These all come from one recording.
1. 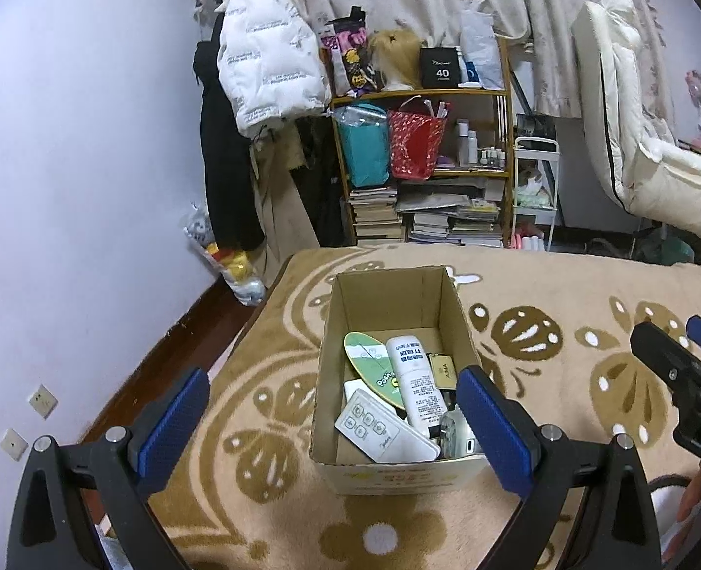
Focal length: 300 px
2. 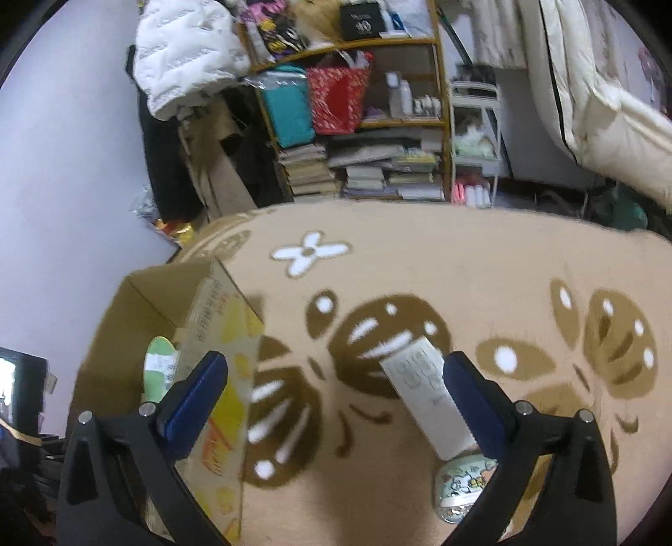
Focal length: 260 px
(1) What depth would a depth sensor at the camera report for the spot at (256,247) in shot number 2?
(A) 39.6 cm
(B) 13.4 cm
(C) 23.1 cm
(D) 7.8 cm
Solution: A
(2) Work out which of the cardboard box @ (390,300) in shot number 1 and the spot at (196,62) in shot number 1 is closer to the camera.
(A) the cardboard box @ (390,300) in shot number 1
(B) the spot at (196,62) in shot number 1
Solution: A
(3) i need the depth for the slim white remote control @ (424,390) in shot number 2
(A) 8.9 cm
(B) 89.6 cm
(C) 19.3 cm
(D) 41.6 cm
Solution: C
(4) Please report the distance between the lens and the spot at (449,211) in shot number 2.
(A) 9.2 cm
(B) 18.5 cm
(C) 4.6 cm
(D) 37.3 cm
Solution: D
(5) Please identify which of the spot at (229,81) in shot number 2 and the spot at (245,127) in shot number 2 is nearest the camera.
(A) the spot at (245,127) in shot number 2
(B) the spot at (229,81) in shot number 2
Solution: B
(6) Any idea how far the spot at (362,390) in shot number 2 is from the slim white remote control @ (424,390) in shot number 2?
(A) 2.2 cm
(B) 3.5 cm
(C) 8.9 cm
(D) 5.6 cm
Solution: D
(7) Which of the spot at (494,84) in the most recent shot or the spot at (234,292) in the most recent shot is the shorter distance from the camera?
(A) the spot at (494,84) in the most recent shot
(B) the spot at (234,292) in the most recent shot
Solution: B
